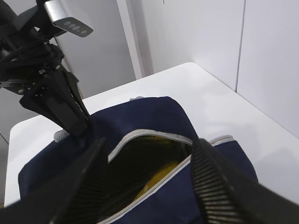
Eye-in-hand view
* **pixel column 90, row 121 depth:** 28.7 cm.
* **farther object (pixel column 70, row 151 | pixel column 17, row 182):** Pixel column 17, row 182.
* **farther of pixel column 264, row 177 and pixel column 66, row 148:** Pixel column 264, row 177.
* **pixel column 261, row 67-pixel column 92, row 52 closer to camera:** Pixel column 261, row 67.
